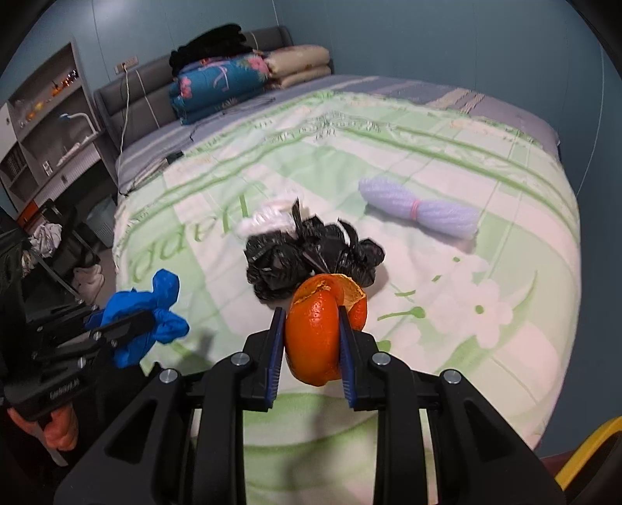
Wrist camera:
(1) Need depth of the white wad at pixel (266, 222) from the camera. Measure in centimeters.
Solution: 24.6
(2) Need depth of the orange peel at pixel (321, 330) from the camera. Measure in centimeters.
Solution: 10.0
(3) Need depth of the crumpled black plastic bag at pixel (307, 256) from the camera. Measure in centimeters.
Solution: 19.4
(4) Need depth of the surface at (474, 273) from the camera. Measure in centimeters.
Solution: 19.6
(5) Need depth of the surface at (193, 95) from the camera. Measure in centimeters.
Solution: 102.5
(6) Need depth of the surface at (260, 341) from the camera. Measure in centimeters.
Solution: 9.3
